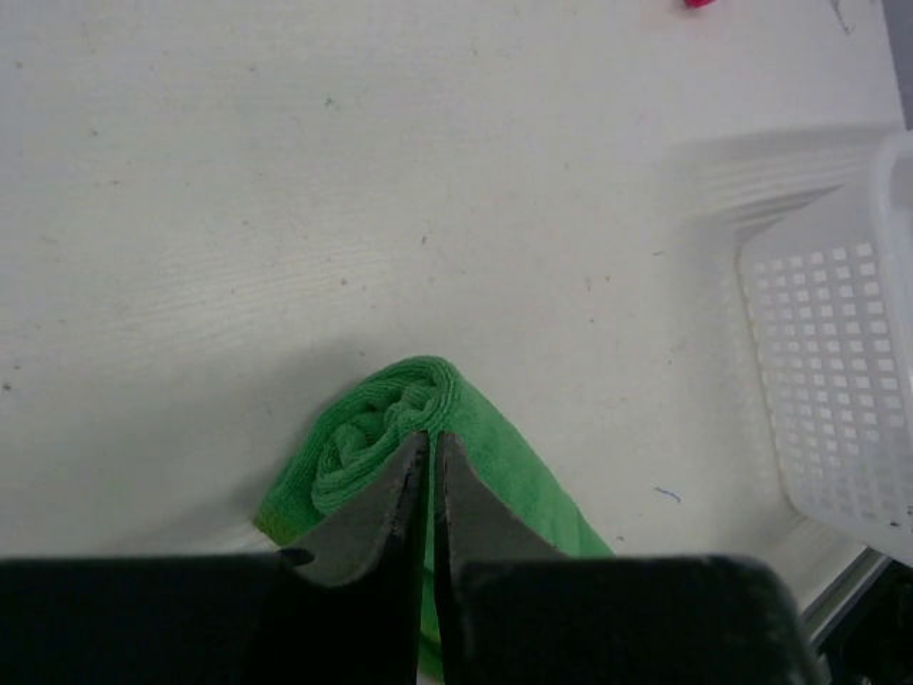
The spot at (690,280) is 0.0 inches above the work surface.
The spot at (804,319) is 1.8 inches above the work surface.
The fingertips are 3.6 inches off the work surface.
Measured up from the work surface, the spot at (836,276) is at 2.8 inches.
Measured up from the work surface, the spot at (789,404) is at 0.9 inches.
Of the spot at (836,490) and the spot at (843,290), the spot at (843,290) is higher.
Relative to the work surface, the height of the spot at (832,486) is 1.7 inches.
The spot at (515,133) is 0.0 inches above the work surface.
